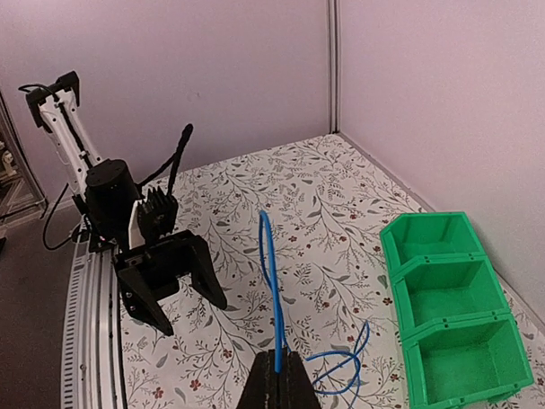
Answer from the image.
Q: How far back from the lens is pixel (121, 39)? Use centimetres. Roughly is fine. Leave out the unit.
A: 67
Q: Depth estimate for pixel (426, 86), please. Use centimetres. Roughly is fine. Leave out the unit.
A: 59
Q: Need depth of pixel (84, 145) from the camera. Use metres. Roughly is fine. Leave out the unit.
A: 0.40
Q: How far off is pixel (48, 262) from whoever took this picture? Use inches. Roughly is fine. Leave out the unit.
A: 25
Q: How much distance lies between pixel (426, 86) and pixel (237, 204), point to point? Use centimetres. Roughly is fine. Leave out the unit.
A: 52
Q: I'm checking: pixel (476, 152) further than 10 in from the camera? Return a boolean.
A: True
